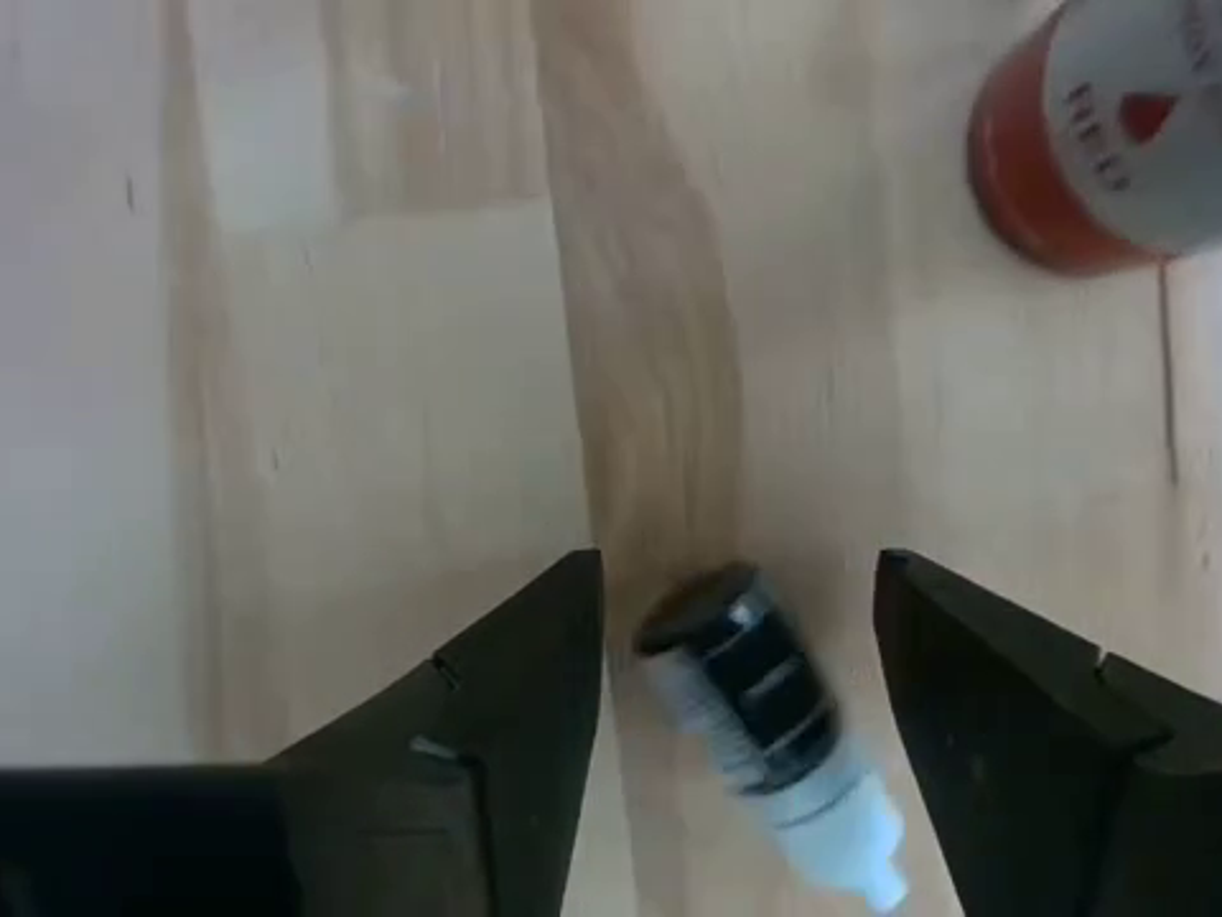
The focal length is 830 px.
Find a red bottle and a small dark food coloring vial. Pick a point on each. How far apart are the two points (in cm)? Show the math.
Red bottle: pixel (1195, 126), depth ≈ 7.3 cm
Small dark food coloring vial: pixel (729, 666), depth ≈ 10.2 cm
Difference across the image ≈ 6.8 cm
Depth difference = 10.2 − 7.3 = 2.9 cm
Total distance = √(difference across the image² + depth difference²) = √(6.8² + 2.9²) = 7.4 cm
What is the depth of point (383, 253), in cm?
10.9
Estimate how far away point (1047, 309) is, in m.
0.113
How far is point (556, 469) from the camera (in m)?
0.112
